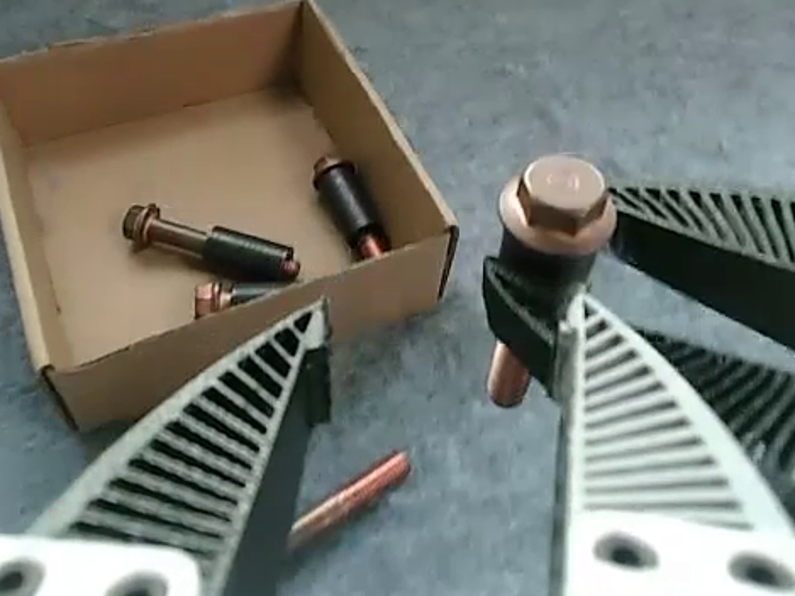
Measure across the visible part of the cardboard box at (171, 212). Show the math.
Real size ≈ 15.1 cm
Endpoints: (8, 253), (413, 152)
Size in pixels = √((413 − 8)² + (253 − 152)²) = 417 px
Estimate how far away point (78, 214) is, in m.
0.338
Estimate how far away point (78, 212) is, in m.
0.338
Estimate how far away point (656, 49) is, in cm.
44.1
